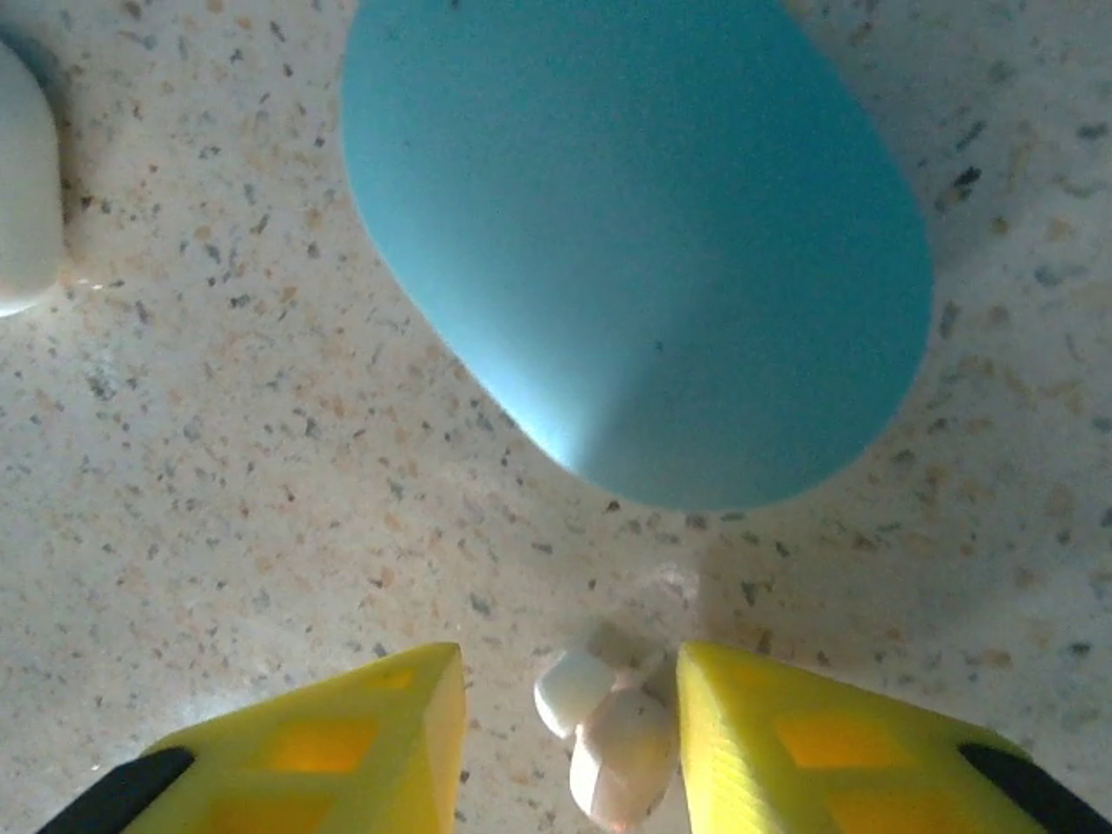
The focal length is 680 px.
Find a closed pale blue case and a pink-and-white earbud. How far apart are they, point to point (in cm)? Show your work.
Closed pale blue case: at (643, 242), depth ≈ 7.7 cm
Pink-and-white earbud: at (622, 747), depth ≈ 9.9 cm
Gap in the image plane ≈ 6.8 cm
Depth gap = 9.9 - 7.7 = 2.2 cm
Straight-line distance = √(gap in the image plane² + depth gap²) = √(6.8² + 2.2²) = 7.1 cm
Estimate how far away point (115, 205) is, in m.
0.108
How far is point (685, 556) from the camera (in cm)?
9.6
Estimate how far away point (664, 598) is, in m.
0.099
